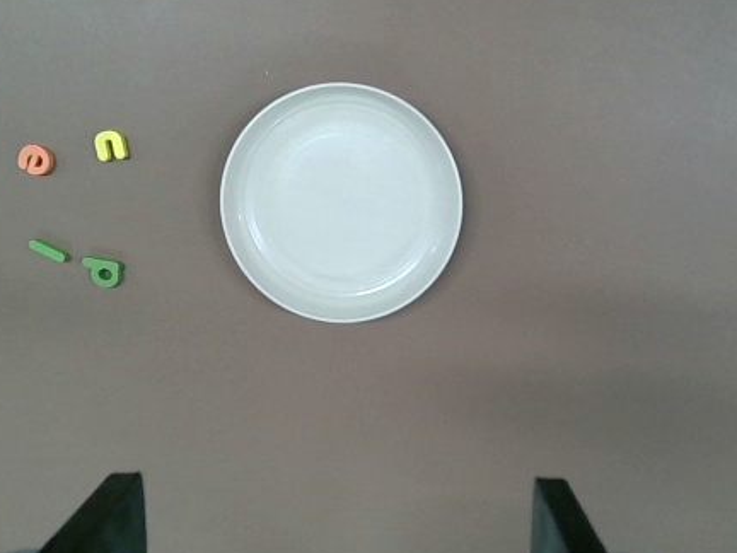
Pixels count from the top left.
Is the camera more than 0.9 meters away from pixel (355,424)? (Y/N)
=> N
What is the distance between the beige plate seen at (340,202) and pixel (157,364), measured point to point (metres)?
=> 0.225 meters
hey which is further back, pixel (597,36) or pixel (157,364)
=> pixel (157,364)
